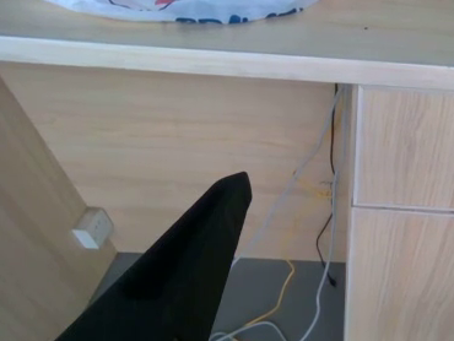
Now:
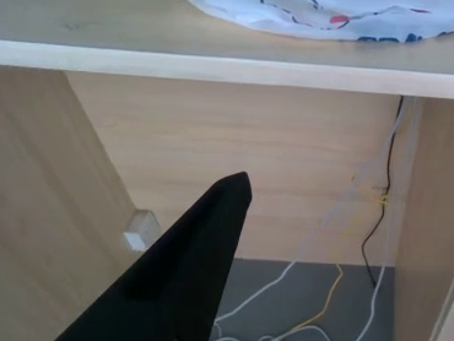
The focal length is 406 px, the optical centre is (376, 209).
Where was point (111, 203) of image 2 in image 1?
[56, 199]
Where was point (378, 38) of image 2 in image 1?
[197, 19]
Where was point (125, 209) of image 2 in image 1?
[74, 207]
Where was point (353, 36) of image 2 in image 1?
[172, 17]
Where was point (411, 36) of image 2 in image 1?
[235, 17]
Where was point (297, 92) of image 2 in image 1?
[232, 87]
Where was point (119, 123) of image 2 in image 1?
[59, 119]
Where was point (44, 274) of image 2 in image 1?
out of view
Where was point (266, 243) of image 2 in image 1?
hidden
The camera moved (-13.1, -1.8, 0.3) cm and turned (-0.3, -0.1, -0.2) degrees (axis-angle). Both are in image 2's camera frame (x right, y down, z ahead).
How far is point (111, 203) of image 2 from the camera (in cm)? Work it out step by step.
Same point in image 1: (56, 199)
Lens distortion: small
Corrected for the turn = (56, 199) rotated by (0.3, 0.1, 0.2) degrees = (57, 196)
Disparity in x = 57 − 111 = -54 px
Pixels from centre = 57 − 376 = -319 px
Depth = (focal length × move right − pixels from centre × move ahead) ÷ disparity = (406 × (-13.1) − (-319) × 0.3) ÷ (-54) = (-5318.6 − (-95.7)) ÷ (-54) = -5222.9 ÷ (-54) = 96.7 cm
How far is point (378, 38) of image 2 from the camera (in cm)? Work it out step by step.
Same point in image 1: (197, 19)
Lens distortion: small
Corrected for the turn = (197, 19) rotated by (0.3, 0.1, 0.2) degrees = (198, 16)
Disparity in x = 198 − 378 = -180 px
Pixels from centre = 198 − 376 = -178 px
Depth = (focal length × move right − pixels from centre × move ahead) ÷ disparity = (406 × (-13.1) − (-178) × 0.3) ÷ (-180) = (-5318.6 − (-53.4)) ÷ (-180) = -5265.2 ÷ (-180) = 29.3 cm
